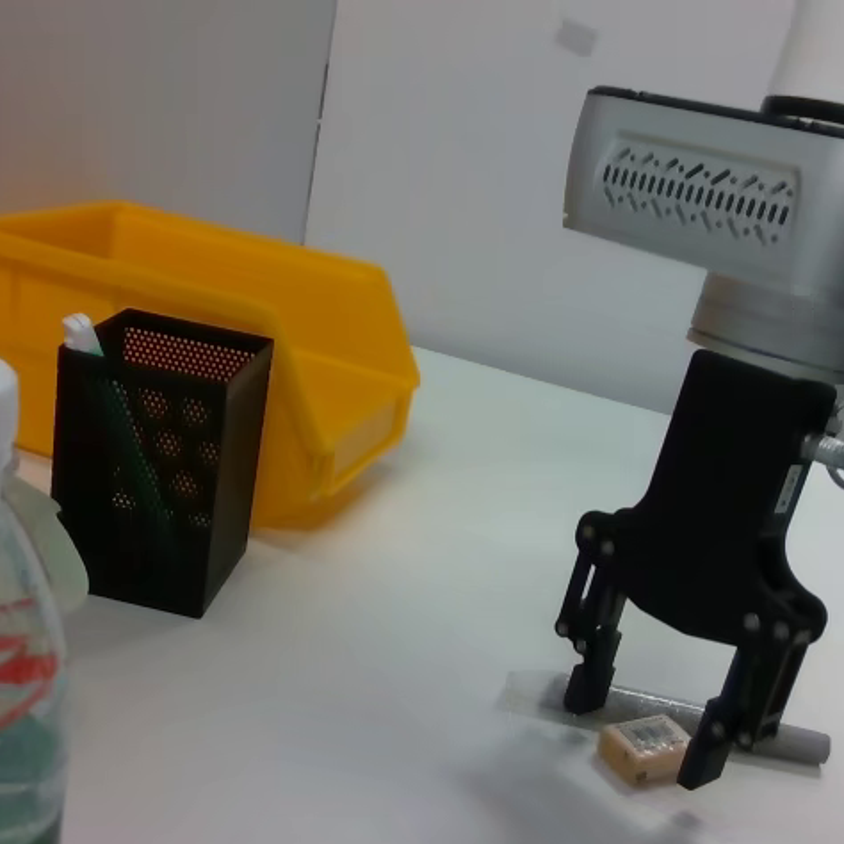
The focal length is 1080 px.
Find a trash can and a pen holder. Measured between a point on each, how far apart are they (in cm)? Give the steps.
Trash can: pixel (259, 357), depth ≈ 46.6 cm
Pen holder: pixel (164, 460), depth ≈ 44.5 cm
Offset in the image plane ≈ 5.7 cm
Depth offset = 46.6 - 44.5 = 2.1 cm
Total distance = √(offset in the image plane² + depth offset²) = √(5.7² + 2.1²) = 6.1 cm
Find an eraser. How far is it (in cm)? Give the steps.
Position in the image: (641, 745)
Opposite edges: (640, 720), (648, 784)
Span in pixels = √((648 - 640)² + (784 - 720)²) = 64 px
Physical span ≈ 2.5 cm
Distance = focal length × physical span / span in pixels = 1080 × 2.5 / 64 = 42.2 cm
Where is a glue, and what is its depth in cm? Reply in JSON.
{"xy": [793, 741], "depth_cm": 44.2}
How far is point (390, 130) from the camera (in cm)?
89.6
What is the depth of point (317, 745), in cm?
40.2
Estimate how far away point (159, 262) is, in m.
0.662
